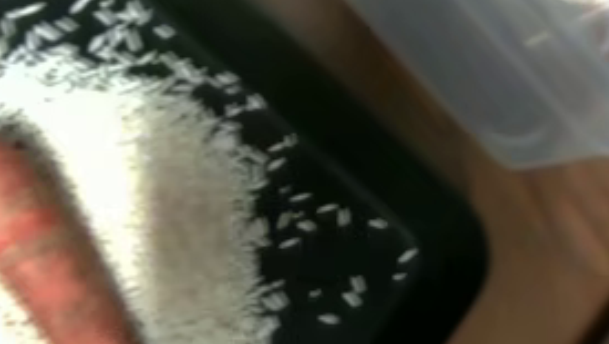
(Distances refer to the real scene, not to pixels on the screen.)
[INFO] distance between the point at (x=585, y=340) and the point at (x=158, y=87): 21 cm
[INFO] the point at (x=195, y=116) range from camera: 27 cm
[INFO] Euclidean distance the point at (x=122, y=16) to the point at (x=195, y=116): 4 cm
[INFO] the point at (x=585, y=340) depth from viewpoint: 31 cm
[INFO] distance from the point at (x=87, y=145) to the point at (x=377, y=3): 12 cm
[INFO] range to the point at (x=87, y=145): 26 cm
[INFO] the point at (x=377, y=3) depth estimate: 28 cm
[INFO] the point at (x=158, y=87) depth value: 27 cm
